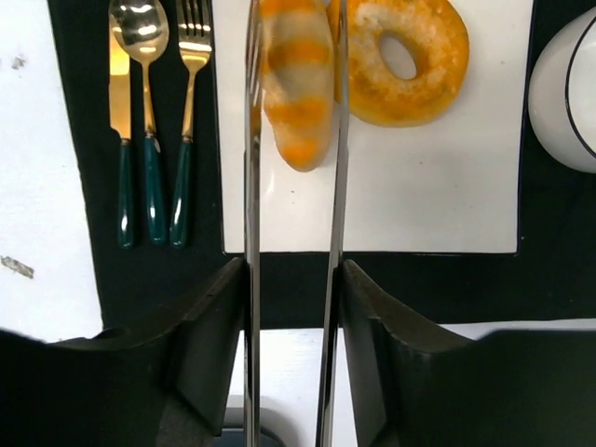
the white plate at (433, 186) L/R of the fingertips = right
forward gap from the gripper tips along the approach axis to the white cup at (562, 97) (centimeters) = 11.5
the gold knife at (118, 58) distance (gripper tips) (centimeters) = 22.4
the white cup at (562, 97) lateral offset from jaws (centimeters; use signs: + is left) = -15.8
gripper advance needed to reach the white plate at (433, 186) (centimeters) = 10.5
